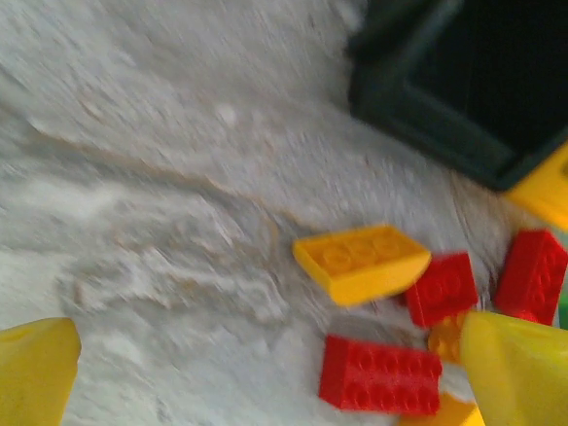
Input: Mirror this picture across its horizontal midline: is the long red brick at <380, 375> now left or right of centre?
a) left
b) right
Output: b
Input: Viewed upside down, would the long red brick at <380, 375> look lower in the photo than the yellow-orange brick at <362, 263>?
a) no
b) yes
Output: a
